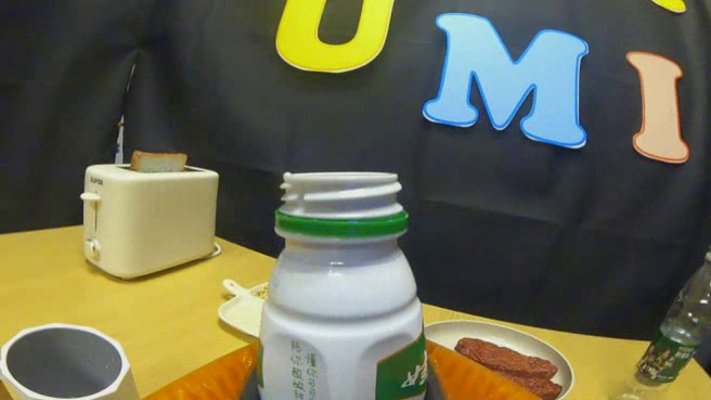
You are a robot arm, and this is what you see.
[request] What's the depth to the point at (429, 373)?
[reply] 11 centimetres
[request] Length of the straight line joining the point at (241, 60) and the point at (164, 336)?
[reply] 67 centimetres
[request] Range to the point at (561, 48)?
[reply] 54 centimetres
